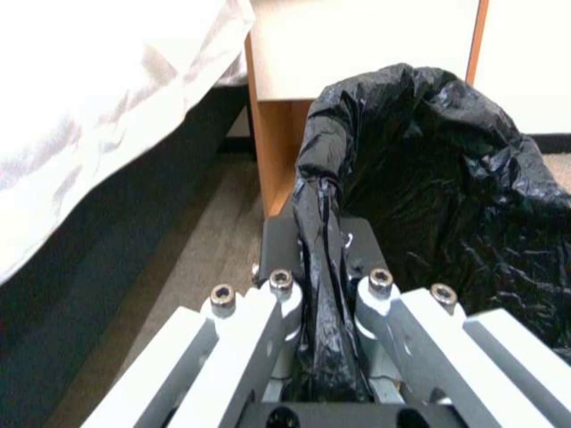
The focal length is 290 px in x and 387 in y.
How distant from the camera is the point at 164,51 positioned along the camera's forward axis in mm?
276

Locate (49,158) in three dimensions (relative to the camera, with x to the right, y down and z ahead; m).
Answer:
(-0.183, -0.032, 0.224)

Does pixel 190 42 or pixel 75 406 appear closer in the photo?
pixel 190 42

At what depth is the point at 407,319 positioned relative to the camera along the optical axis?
0.080 meters

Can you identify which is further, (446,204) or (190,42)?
(190,42)

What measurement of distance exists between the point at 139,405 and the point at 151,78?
0.980 ft

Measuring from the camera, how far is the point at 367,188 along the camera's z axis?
186mm

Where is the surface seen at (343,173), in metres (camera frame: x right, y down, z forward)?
(0.028, -0.014, 0.139)

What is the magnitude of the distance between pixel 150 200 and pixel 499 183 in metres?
0.410

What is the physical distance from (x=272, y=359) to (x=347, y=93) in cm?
11.5

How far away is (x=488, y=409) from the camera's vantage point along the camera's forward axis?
0.055 meters

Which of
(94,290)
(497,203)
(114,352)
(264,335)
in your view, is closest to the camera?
(264,335)

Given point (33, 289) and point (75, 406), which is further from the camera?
point (75, 406)

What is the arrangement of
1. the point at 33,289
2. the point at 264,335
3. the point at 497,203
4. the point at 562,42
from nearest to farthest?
the point at 264,335 < the point at 497,203 < the point at 33,289 < the point at 562,42

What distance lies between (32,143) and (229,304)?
0.211 metres

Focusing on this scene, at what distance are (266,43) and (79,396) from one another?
1.901 feet

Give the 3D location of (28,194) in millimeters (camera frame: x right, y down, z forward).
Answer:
(-189, -10, 212)

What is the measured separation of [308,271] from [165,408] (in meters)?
0.053

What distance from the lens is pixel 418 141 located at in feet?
0.598

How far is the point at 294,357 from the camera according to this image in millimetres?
97

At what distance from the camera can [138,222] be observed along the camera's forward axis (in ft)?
1.310

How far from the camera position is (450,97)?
0.578 ft

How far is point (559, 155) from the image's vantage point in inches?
33.84
